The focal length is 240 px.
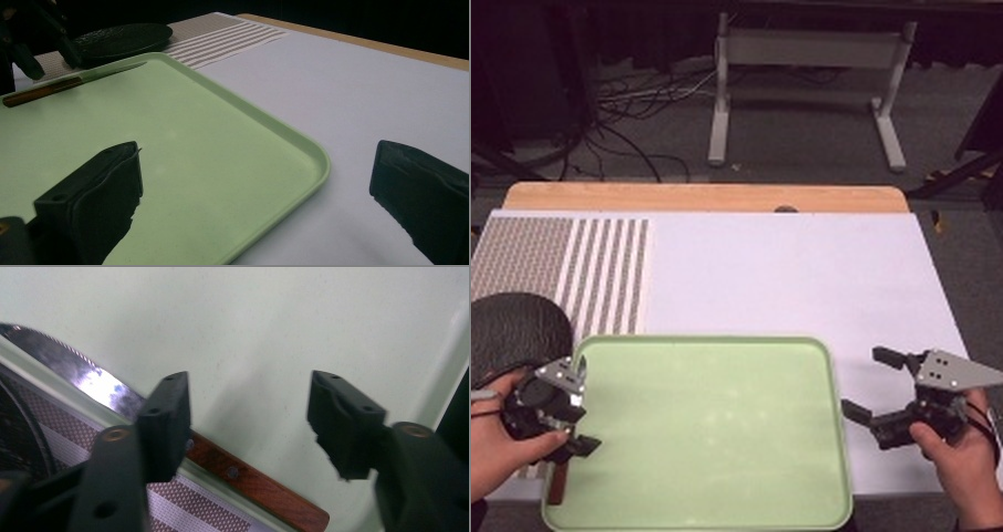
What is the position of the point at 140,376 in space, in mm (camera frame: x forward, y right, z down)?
(128, -51, -12)

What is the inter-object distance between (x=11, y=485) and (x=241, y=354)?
11.0cm

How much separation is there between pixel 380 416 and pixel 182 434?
0.07 meters

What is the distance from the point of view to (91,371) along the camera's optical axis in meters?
0.12

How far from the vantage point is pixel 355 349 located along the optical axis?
15.0cm

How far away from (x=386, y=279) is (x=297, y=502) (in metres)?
0.15

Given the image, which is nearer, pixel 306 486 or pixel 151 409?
pixel 151 409

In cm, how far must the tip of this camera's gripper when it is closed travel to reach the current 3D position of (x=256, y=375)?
3.1

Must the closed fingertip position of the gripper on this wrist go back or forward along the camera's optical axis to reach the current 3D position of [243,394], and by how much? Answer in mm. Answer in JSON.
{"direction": "forward", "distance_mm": 25}

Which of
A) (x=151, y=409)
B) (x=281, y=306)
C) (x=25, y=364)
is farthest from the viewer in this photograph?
(x=281, y=306)

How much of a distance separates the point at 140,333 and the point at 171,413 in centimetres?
7.3

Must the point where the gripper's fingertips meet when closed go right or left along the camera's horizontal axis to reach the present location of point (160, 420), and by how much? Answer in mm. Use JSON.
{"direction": "left", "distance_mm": 33}

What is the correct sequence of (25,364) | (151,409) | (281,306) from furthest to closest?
1. (281,306)
2. (25,364)
3. (151,409)

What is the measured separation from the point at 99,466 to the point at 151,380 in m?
0.07

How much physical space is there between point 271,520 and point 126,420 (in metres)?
0.09

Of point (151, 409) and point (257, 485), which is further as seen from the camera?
point (257, 485)

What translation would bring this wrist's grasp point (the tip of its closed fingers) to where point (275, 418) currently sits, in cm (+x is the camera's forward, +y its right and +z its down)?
(2.7, 1.4, 0.9)

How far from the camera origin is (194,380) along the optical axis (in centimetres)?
13.3

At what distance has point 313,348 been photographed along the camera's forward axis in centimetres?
14.6

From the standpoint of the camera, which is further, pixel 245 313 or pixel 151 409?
pixel 245 313

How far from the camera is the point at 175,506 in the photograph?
13.0cm

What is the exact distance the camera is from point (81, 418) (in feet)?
0.41

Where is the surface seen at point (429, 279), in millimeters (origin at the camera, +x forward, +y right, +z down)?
(163, 133, -82)

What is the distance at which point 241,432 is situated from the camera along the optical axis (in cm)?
13.5

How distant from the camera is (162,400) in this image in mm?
84

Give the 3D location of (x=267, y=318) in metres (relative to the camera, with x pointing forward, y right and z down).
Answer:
(0.142, 0.019, -0.048)

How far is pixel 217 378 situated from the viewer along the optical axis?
0.442ft
